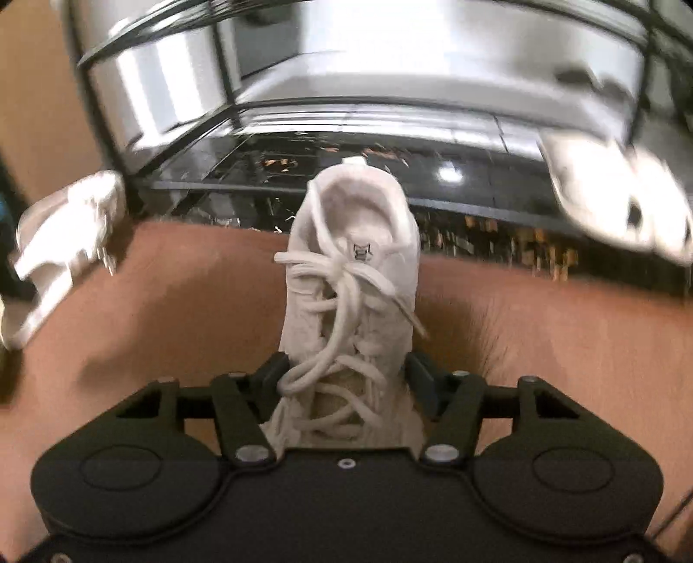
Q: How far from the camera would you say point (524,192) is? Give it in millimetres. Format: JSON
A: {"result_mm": 354}
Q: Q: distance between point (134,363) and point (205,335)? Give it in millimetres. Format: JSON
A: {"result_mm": 76}
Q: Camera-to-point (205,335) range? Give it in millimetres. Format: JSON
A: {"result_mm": 253}
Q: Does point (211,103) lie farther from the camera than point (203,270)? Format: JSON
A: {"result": true}
